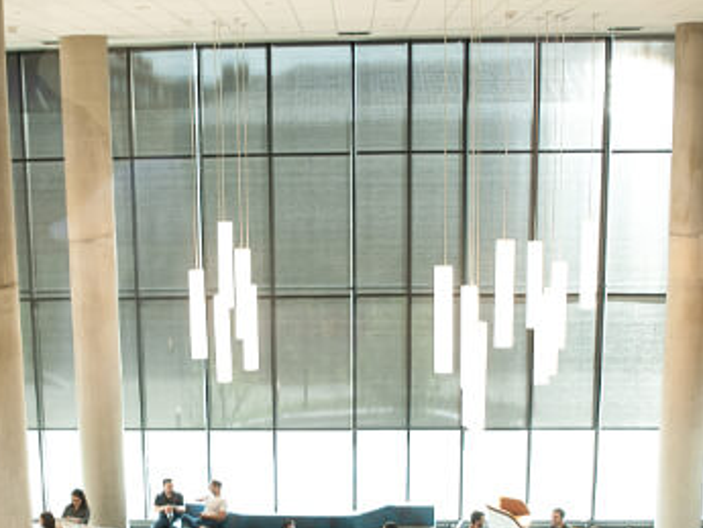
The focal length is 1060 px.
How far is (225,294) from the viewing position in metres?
10.5

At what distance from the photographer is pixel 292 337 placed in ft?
46.4

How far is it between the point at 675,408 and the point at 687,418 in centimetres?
18

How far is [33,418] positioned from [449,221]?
20.5ft

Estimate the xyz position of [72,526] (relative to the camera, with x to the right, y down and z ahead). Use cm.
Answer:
(-319, 300, 1179)

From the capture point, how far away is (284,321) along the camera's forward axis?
46.4ft

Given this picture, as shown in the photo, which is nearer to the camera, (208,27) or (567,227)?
(208,27)

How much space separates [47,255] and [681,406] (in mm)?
8305

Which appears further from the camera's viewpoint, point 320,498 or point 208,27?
point 320,498

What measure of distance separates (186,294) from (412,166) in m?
3.41

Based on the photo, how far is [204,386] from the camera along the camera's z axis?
560 inches

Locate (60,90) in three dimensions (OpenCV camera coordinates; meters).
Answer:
(-3.81, -2.25, 13.91)

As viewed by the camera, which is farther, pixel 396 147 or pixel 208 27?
pixel 396 147

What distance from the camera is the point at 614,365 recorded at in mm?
14116

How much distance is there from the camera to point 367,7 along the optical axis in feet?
34.3

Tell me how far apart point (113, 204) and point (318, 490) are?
496 centimetres

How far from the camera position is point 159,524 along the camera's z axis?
12.7 m

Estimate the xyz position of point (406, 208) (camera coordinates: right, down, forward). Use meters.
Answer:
(0.70, -0.70, 13.96)

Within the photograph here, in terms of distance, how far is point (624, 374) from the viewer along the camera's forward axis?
14.1 metres

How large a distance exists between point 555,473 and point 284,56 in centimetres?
673

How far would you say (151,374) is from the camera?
46.5ft
